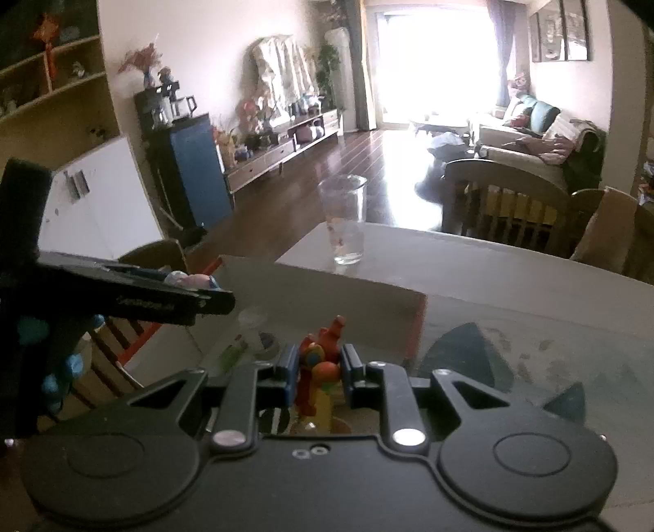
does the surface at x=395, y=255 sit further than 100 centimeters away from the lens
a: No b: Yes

a

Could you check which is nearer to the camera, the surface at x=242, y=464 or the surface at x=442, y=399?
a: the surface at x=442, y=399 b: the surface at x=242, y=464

b

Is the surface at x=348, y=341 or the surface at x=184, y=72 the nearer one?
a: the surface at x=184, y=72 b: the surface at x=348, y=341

b

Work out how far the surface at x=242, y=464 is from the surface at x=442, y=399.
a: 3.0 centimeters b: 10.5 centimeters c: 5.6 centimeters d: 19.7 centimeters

c

